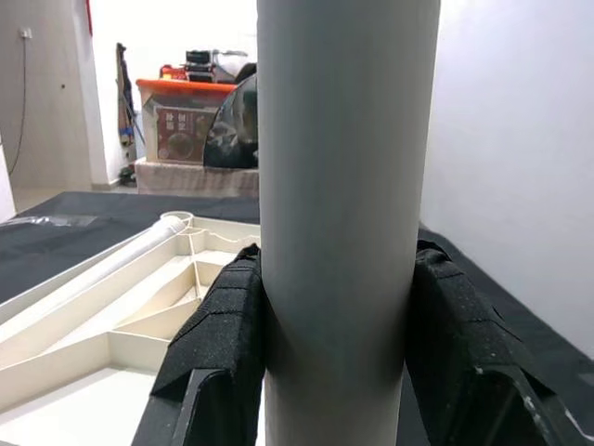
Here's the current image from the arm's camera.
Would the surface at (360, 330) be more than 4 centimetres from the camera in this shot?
yes
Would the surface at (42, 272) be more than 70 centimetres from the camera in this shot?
no
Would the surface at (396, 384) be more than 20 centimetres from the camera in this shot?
no
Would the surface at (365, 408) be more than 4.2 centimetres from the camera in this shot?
yes
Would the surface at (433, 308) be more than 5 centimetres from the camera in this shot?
yes
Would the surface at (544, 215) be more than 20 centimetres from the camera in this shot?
yes
